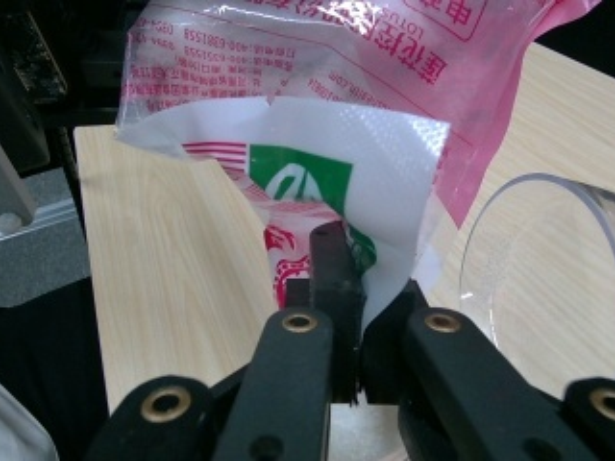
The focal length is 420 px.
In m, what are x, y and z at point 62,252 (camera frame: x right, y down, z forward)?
(-0.703, 0.064, 1.197)

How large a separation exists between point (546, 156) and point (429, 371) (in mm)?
405

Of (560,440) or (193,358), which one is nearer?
(560,440)

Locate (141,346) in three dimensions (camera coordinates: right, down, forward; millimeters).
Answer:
(-116, 81, 290)

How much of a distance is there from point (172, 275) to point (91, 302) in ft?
0.453

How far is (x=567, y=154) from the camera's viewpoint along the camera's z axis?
1.303ft

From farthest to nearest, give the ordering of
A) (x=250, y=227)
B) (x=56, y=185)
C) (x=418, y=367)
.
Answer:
(x=56, y=185)
(x=250, y=227)
(x=418, y=367)

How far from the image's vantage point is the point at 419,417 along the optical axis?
71 mm

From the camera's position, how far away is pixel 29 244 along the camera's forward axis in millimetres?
1222

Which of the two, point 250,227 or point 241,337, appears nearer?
point 241,337

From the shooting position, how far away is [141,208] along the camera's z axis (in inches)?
15.26

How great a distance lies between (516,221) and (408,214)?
0.333 feet

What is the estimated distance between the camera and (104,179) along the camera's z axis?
0.421 m

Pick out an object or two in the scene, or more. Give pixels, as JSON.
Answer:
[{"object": "bag", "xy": [306, 193]}]

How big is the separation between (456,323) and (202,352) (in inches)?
9.53

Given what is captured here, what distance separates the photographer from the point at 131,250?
353 mm

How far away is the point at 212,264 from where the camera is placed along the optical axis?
1.105ft

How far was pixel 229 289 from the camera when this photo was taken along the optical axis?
0.319 m
